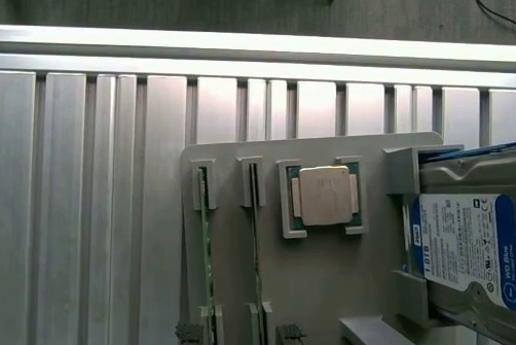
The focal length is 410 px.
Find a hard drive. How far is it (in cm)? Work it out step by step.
Location: (480, 213)
Endpoints: (477, 151), (477, 331)
Apparent span = 331 - 151 = 180 px
True span ≈ 10.3 cm
Distance = focal length · true span / apparent span = 410 · 10.3 / 180 = 23.5 cm
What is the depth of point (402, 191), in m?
0.296
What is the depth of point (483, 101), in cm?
33.3
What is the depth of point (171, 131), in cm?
31.8
